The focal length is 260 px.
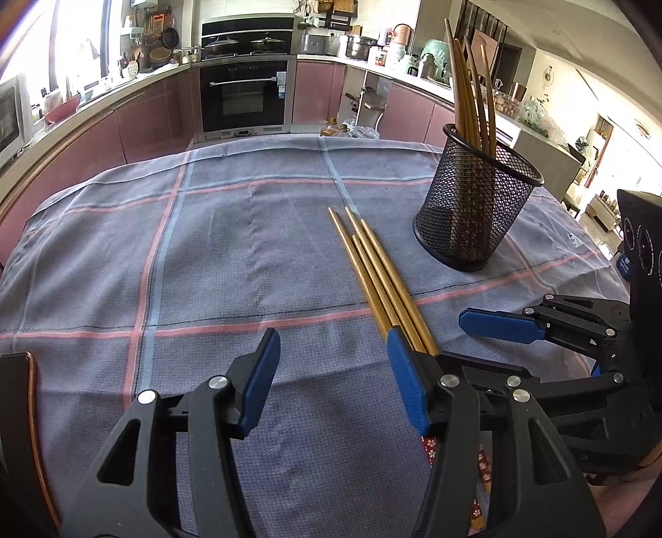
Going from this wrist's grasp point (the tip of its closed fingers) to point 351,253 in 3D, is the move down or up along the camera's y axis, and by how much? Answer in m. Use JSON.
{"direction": "up", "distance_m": 0.045}

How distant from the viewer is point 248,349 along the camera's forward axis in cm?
12.9

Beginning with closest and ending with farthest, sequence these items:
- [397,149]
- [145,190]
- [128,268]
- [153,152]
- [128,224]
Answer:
[128,268]
[128,224]
[145,190]
[397,149]
[153,152]

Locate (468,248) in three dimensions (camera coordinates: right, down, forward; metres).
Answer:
(0.107, -0.015, 0.181)

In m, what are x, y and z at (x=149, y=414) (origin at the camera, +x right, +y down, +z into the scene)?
(-0.057, 0.045, 0.053)

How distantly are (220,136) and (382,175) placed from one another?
2.276 meters

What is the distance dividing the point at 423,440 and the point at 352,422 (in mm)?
40

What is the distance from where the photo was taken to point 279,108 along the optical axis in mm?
1928

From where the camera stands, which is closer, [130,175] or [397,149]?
[130,175]

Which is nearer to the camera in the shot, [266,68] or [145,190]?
[145,190]

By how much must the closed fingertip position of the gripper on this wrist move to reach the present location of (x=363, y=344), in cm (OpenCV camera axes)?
(1.8, 1.0, 1.1)

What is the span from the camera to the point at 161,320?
0.129 meters

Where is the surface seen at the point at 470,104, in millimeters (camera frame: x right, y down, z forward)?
(116, -138, 160)

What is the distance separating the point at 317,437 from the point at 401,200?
222 millimetres

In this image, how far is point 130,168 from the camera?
0.776ft

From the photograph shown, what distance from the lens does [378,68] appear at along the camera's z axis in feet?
3.541

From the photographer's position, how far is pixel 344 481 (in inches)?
3.50

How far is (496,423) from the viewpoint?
5.5cm

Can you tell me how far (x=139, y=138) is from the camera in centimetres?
79.7

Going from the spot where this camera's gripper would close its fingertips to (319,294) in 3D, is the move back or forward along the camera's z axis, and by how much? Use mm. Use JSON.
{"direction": "forward", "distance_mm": 30}

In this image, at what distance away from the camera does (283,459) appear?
93 mm

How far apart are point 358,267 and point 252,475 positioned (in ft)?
0.479

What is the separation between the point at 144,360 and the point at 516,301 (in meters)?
0.273

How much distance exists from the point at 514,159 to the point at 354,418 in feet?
0.770

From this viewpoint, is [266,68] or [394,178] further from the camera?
[266,68]

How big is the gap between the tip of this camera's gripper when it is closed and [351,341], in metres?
0.018

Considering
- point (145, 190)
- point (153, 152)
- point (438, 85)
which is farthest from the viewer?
point (153, 152)
